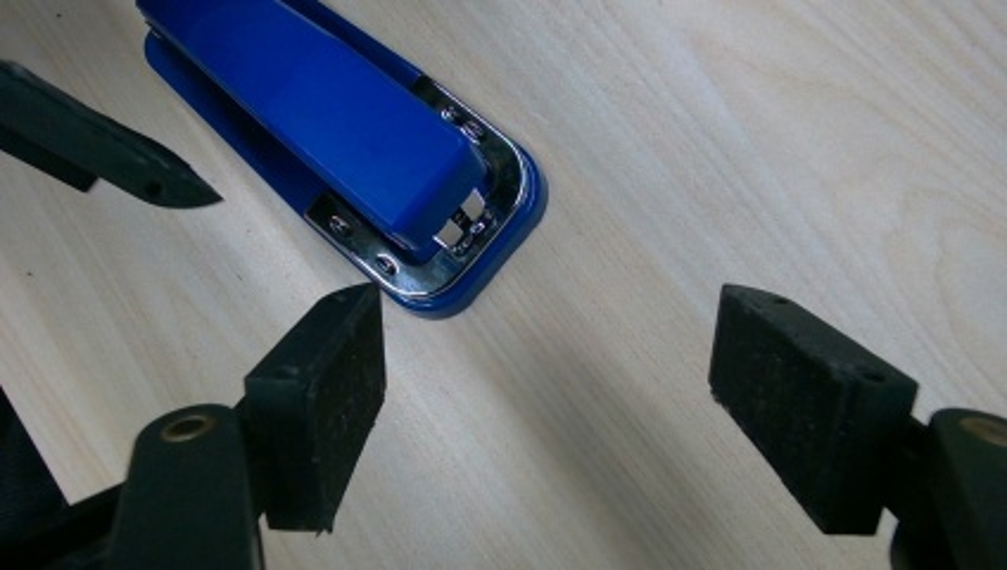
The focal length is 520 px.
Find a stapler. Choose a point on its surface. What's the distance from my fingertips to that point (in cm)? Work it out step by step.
Where the fingertips would meet: pixel (543, 314), depth ≈ 11.2 cm
Stapler: pixel (404, 176), depth ≈ 9.6 cm
Forward = object depth - fingertip depth = 9.6 - 11.2 = -1.6 cm
Right of the fingertips ≈ -2.7 cm
Down from the fingertips ≈ -2.7 cm
Straight-line distance = √(forward² + right² + down²) = √((-1.6)² + (-2.7)² + (-2.7)²) = 4.1 cm
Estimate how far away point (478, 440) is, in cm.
14.9
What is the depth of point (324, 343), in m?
0.07
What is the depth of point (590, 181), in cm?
15.3
